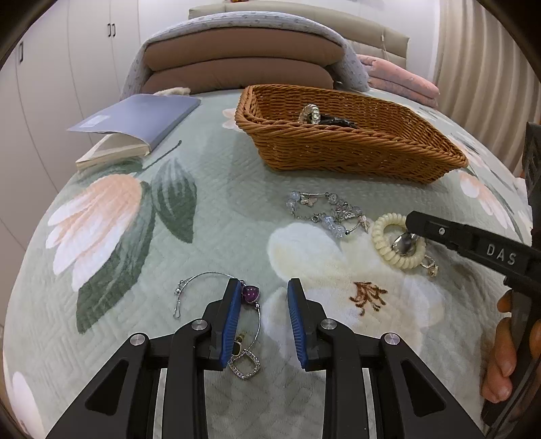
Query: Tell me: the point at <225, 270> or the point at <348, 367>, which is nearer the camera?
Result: the point at <348, 367>
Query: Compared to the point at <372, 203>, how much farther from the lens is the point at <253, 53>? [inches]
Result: approx. 10.7 inches
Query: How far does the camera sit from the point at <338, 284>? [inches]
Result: approx. 5.1 inches
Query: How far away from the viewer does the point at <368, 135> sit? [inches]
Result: approx. 5.9 inches
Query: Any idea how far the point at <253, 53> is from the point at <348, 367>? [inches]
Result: approx. 27.7 inches
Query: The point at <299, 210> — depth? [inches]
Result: approx. 6.9 inches
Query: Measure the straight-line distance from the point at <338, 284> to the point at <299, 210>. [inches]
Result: approx. 2.8 inches
